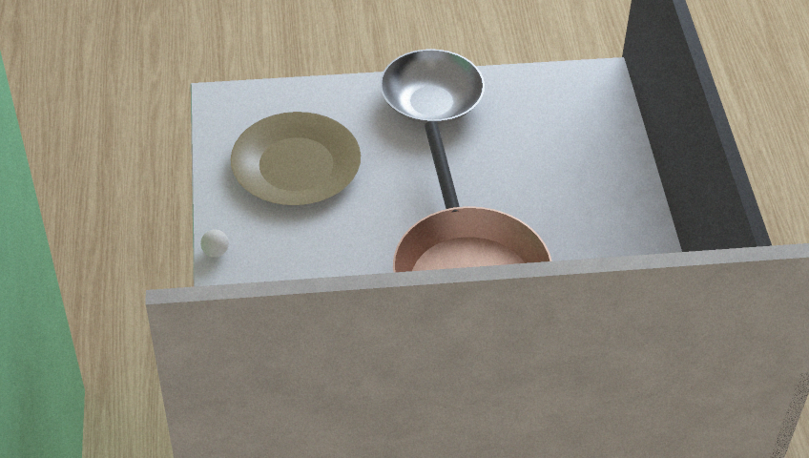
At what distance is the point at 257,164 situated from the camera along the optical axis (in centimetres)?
242.2

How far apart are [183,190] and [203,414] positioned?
1.886m

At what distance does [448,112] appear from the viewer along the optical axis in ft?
8.238

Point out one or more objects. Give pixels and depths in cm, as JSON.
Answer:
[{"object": "ball", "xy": [215, 243], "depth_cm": 226.6}]

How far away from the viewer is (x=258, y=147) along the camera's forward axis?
244.3 centimetres

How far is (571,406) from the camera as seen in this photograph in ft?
5.966

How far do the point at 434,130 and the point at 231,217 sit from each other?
13.83 inches

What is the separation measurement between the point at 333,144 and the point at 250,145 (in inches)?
5.34

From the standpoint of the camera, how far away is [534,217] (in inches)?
93.02

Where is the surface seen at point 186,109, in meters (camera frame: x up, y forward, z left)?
(0.302, 3.771, 0.550)

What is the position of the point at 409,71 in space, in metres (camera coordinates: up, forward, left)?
(0.270, 2.555, -0.009)

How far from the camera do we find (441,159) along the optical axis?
2357 millimetres

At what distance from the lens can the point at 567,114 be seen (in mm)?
2519

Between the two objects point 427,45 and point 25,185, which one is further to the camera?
point 427,45

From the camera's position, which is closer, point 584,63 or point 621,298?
point 621,298

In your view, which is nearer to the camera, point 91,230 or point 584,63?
point 584,63

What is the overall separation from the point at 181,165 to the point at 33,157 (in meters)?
0.363

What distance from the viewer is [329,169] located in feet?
7.937
